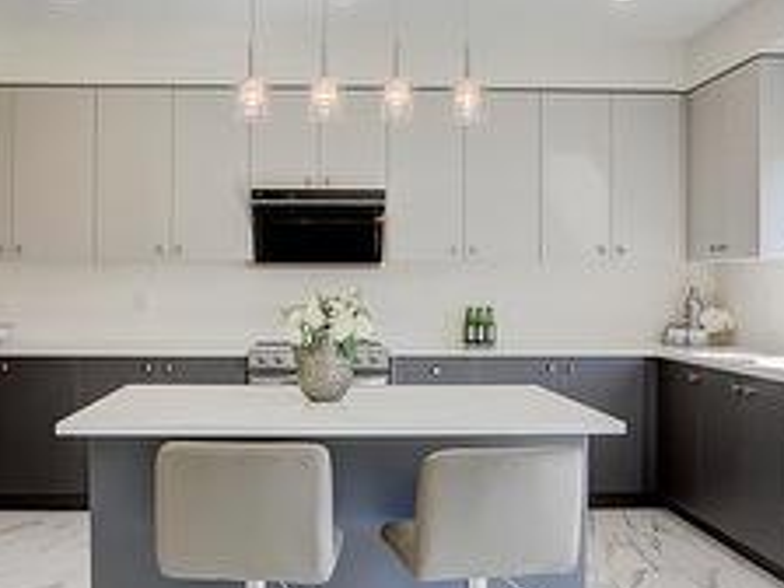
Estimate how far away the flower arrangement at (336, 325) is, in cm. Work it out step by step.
Edge pixels: (285, 326), (375, 326)
Real span ≈ 28.2 cm
Span in pixels = 375 − 285 = 90 px
Focal length ≈ 950 px
Depth = focal length × real span / span in pixels = 950 × 28.2 / 90 = 297.7 cm
